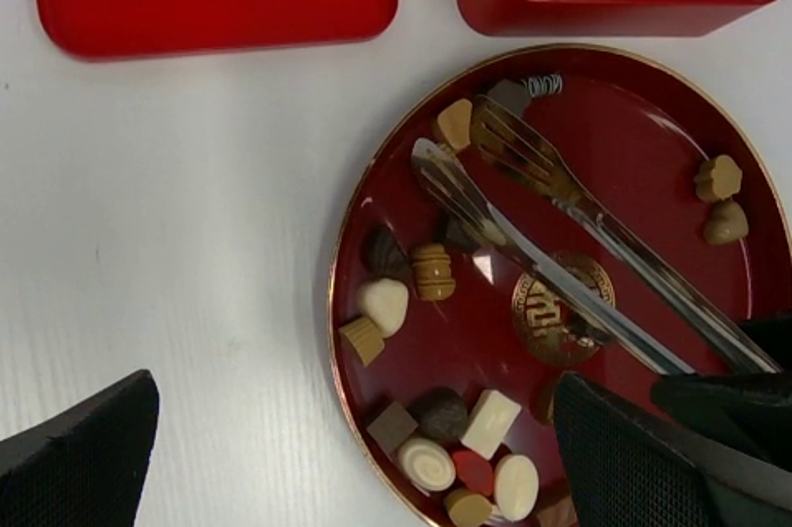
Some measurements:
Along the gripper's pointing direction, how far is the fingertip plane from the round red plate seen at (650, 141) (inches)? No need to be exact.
approximately 10 inches
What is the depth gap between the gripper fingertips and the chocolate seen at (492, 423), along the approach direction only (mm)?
approximately 106 millimetres
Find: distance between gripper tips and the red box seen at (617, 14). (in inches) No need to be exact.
approximately 12 inches
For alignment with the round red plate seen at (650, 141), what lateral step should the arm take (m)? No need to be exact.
0.18 metres right
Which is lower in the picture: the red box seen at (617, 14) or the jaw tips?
the jaw tips
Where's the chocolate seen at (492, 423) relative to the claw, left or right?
right
